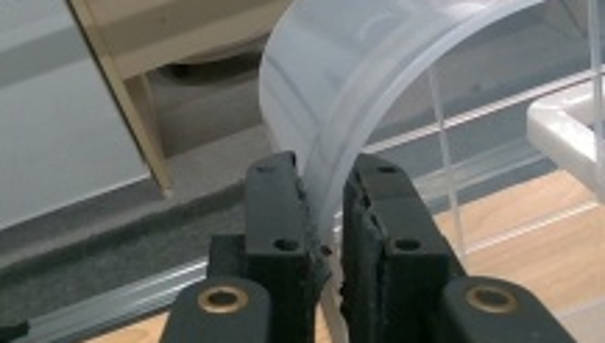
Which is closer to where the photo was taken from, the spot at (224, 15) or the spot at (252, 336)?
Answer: The spot at (252, 336).
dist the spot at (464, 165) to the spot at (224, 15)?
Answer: 1197 mm.
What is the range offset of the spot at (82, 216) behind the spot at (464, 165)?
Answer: 1243 mm.
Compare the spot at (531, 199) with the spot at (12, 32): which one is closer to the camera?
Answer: The spot at (531, 199).
